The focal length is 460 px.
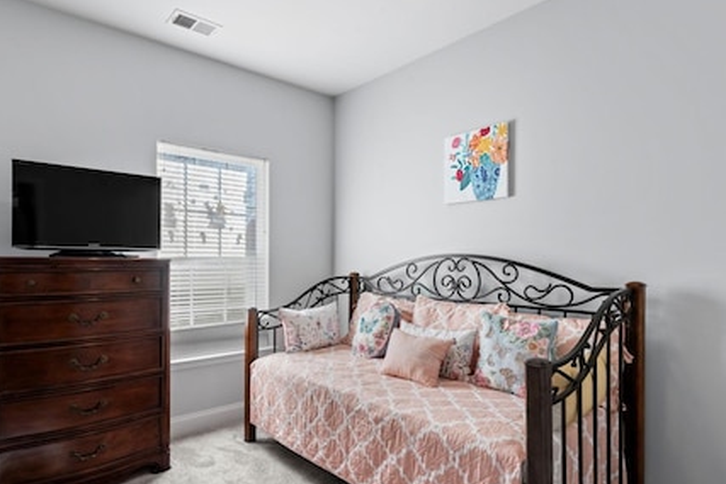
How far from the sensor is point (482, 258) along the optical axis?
2.86m

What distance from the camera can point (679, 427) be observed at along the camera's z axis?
2.08 m

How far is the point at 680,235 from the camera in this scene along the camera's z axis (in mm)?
2106

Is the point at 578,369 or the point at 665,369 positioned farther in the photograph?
the point at 665,369

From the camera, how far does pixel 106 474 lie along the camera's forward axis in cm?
227

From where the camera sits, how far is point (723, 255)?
1986 mm

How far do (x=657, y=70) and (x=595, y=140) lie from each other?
0.38 m

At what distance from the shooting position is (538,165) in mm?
2630

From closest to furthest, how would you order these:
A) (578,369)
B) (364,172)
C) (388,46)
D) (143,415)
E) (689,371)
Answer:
(578,369) → (689,371) → (143,415) → (388,46) → (364,172)

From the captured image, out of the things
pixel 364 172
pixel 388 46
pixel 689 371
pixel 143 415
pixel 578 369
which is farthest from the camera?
pixel 364 172

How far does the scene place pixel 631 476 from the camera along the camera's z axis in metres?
2.03

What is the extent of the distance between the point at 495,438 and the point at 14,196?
8.07 ft

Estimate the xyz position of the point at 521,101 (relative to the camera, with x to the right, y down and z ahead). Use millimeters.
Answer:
(900, -801, 2730)

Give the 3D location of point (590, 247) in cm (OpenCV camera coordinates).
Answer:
(115, 3, 240)

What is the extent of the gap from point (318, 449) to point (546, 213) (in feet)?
5.73

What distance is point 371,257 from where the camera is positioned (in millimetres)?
3643

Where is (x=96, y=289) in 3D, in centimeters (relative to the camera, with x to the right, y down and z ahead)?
(-135, 24, 229)

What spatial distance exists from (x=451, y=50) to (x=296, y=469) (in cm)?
277

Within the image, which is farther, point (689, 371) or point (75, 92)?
point (75, 92)

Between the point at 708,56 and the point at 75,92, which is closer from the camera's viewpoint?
the point at 708,56

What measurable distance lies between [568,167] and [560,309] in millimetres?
753

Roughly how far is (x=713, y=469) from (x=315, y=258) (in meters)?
2.82

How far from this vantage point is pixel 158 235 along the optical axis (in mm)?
2707
